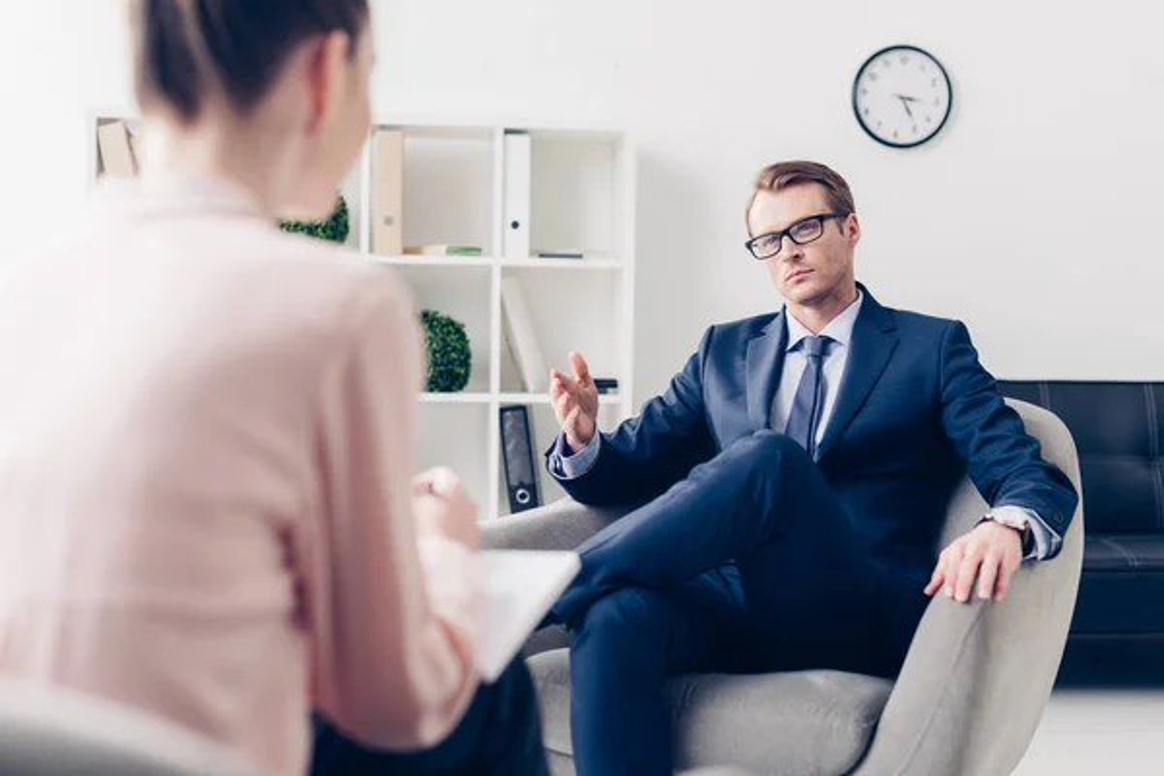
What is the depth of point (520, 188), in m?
3.49
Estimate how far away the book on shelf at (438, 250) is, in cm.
351.8
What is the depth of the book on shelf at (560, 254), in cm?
354.6
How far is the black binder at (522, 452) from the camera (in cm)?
350.6
